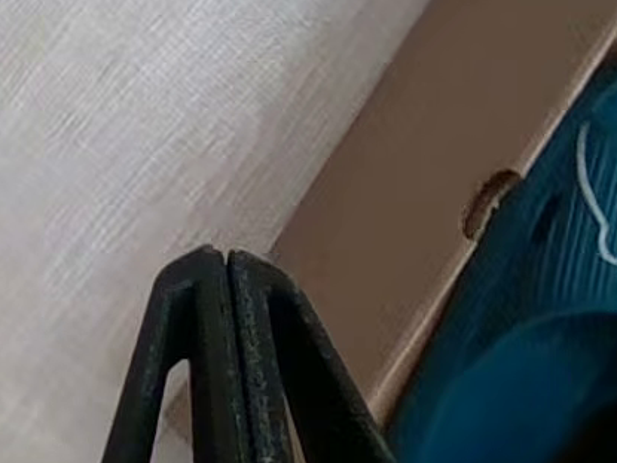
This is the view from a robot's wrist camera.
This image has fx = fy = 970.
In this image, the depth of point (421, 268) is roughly 15 inches.
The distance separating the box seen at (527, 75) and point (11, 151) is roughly 8 inches.
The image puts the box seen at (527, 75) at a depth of 15 inches.
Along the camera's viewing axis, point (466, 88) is 16 inches out.
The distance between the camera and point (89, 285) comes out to 16 inches.
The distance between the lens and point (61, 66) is 15 inches.
